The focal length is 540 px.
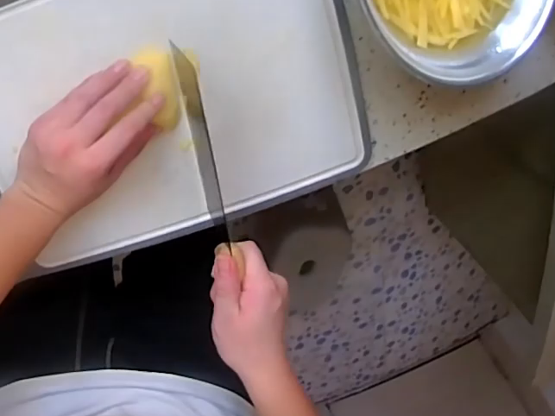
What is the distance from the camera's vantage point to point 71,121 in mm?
417

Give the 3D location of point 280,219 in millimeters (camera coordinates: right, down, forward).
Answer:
(10, 33, 1585)

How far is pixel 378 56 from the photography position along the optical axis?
1.746 ft

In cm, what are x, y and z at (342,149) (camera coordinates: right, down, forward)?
(6.9, -5.8, 56.0)

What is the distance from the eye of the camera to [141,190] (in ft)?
1.686

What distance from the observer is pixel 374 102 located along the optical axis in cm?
55.6

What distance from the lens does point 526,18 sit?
0.471 meters

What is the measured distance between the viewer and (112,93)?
1.401 ft

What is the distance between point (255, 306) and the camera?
0.465 metres

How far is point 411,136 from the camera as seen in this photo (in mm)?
595

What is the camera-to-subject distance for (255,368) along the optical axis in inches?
18.39
